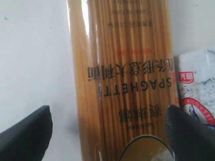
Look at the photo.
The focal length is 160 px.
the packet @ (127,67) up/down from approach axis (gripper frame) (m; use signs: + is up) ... 0.031
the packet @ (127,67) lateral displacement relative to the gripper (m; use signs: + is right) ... 0.014
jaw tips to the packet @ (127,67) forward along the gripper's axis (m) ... 0.020
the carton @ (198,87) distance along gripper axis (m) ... 0.022
